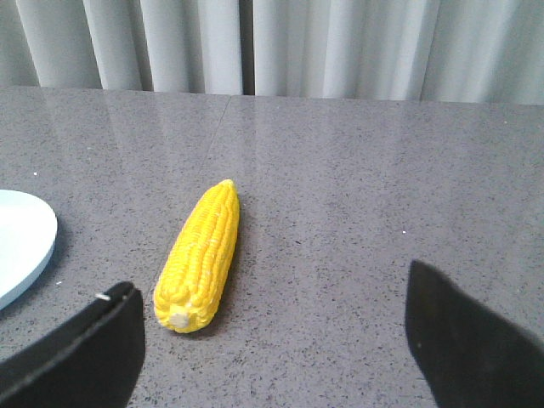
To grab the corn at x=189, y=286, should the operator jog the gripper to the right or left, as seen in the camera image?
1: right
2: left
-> 2: left
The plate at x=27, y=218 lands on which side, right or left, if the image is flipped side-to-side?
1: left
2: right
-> 2: right
